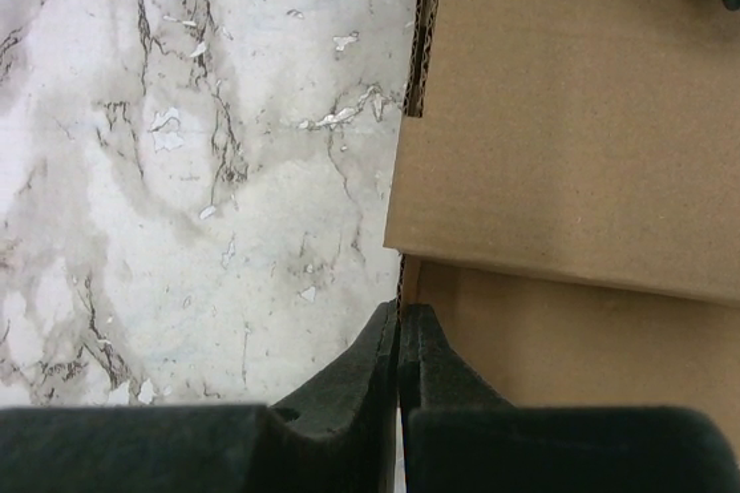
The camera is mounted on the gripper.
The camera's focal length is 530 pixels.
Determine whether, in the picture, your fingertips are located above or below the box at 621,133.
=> Below.
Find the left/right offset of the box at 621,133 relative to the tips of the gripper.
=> 48 millimeters right.
